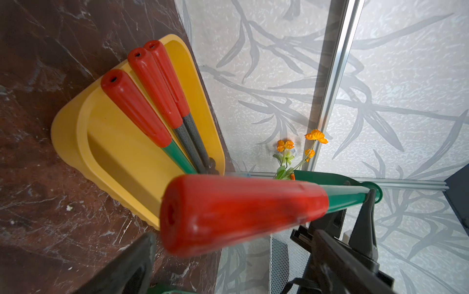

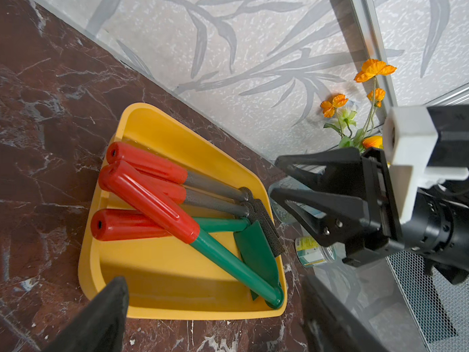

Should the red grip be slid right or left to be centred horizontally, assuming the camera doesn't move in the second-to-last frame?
Right.
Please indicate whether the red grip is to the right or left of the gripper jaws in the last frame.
Left.
